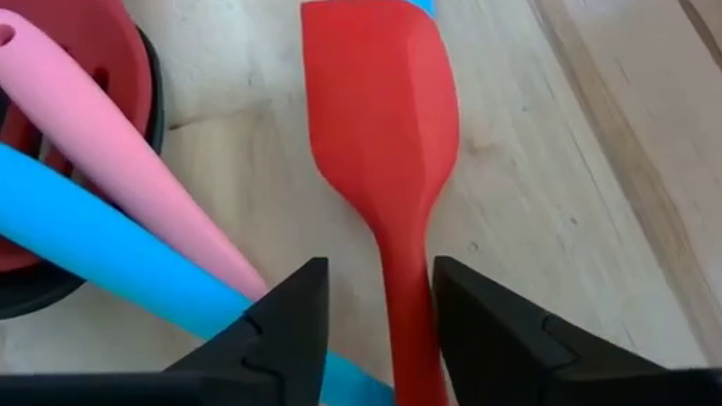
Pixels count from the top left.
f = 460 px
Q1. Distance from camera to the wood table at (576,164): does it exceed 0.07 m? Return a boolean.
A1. True

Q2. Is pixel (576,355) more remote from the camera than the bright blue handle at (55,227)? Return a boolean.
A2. False

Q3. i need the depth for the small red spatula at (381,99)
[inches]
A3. 4.2 in or so.

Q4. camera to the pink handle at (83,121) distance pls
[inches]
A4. It's 4.2 in away.

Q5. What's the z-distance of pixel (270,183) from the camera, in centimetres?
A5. Roughly 12.8 cm from the viewpoint.

